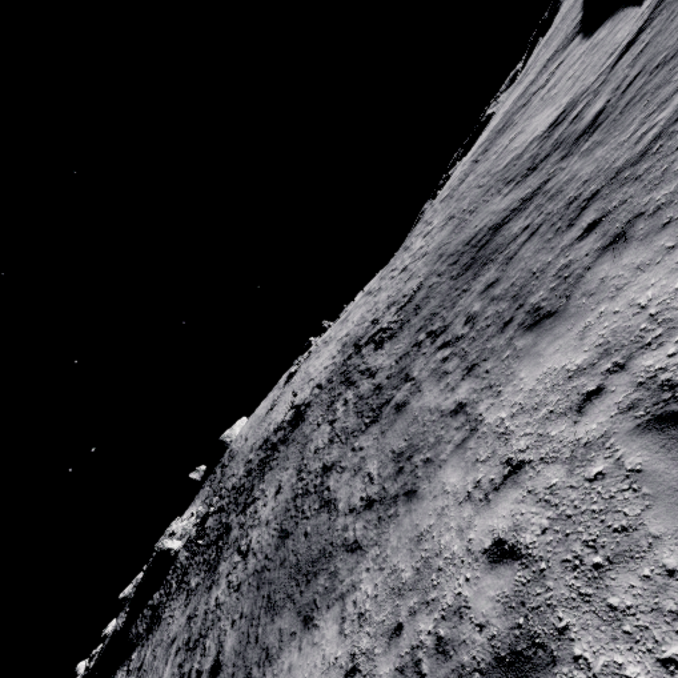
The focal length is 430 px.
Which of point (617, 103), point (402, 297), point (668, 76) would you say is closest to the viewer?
point (668, 76)

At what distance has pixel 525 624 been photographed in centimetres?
386

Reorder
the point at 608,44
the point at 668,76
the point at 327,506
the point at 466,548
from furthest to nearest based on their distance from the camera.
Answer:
the point at 608,44 > the point at 327,506 > the point at 668,76 > the point at 466,548

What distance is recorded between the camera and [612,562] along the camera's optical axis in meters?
3.40

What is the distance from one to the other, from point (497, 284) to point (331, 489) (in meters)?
8.21

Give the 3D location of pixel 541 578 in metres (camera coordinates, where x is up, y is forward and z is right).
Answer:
(-2.19, 3.97, 1.85)

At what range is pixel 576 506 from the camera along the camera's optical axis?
13.4 ft

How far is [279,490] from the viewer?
21.0m

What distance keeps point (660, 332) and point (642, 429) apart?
1.18 m

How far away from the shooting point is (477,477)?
6324 millimetres

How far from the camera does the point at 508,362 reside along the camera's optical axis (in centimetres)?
779

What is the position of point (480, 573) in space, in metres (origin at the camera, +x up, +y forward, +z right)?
(-2.64, 4.90, 1.60)

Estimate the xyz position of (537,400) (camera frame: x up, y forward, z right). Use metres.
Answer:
(-0.84, 5.98, 2.76)

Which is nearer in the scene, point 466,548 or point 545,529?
point 545,529

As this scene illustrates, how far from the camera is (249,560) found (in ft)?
59.5

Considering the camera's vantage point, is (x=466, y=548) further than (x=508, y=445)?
No

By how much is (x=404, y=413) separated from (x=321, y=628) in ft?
17.5

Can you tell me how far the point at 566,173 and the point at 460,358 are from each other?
5.67 meters

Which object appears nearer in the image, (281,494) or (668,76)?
(668,76)

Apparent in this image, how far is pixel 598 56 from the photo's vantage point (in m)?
15.9

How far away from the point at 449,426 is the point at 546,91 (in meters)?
21.4

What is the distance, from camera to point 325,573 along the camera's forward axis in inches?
414

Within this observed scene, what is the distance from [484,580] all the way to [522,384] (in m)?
3.06
